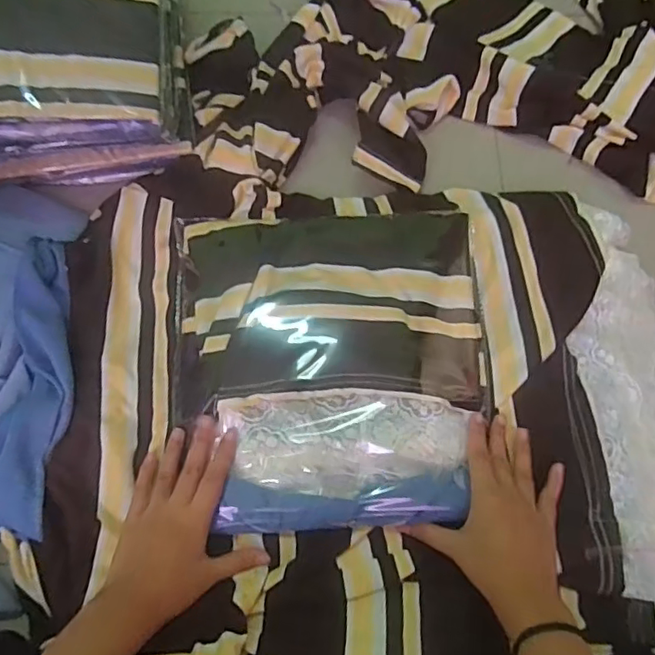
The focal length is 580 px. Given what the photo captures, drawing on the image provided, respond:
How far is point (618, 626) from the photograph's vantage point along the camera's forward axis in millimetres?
417

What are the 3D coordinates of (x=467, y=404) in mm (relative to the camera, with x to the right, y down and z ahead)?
(118, 65, 489)

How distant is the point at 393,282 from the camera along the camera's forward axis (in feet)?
1.671

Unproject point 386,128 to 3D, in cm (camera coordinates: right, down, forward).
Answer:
(5.8, -19.6, 56.8)

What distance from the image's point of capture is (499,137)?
1.997 feet

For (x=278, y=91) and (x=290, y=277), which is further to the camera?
(x=278, y=91)

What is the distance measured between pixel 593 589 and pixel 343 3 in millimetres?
610

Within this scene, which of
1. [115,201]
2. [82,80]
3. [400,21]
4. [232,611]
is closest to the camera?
[232,611]

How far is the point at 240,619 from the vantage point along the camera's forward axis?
42.3 centimetres

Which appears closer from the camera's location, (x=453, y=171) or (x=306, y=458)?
(x=306, y=458)

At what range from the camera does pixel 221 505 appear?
0.450 metres

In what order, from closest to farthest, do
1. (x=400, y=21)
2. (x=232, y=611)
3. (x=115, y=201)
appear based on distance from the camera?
1. (x=232, y=611)
2. (x=115, y=201)
3. (x=400, y=21)

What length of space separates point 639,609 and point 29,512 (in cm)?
46.2

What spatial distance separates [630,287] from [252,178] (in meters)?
0.363

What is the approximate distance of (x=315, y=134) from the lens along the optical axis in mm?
608

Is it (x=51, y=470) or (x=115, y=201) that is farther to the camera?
(x=115, y=201)

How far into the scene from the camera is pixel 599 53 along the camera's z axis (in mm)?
621

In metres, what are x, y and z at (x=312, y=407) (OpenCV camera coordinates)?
(-0.012, 0.066, 0.481)

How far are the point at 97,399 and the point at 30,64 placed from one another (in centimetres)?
28.1

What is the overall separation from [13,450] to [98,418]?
0.212 feet

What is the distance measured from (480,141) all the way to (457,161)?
3.6cm

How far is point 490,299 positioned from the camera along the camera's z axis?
524mm

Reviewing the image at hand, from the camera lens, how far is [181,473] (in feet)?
1.483
